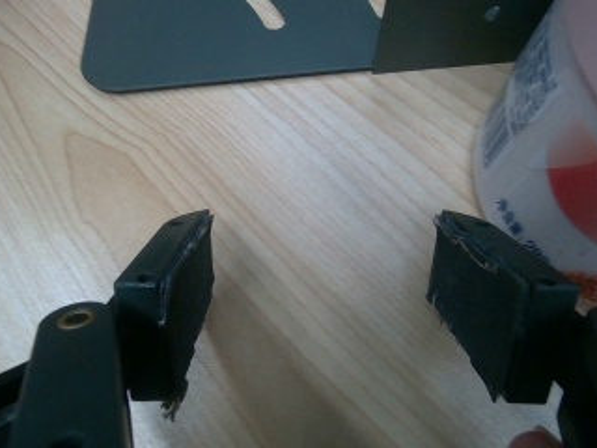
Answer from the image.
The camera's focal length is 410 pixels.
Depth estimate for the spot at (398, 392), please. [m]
0.098 meters

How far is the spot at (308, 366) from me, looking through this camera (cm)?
10.1 centimeters

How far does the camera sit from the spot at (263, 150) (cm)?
12.7 centimeters

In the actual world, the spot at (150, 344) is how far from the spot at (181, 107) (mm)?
92 millimeters

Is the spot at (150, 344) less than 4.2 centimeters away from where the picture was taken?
no

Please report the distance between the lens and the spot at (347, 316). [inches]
4.2 inches

